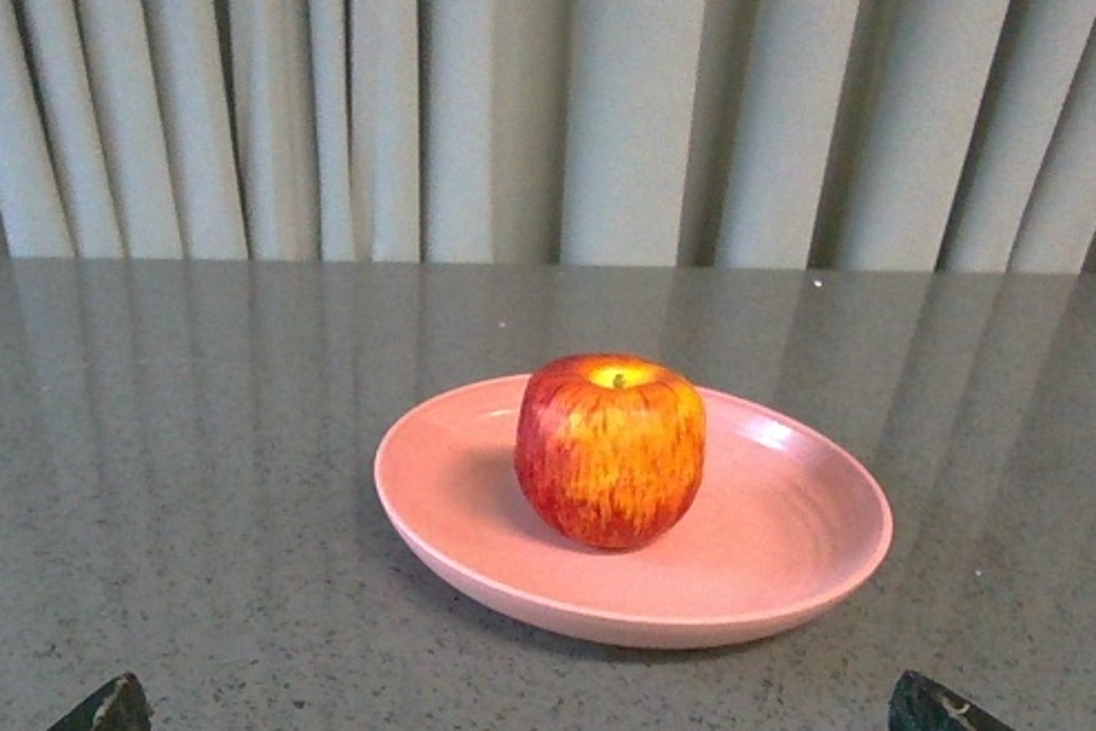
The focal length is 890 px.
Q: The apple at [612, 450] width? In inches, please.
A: 3 in
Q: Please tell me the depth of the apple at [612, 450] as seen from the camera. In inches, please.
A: 12 in
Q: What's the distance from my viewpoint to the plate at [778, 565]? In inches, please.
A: 13 in
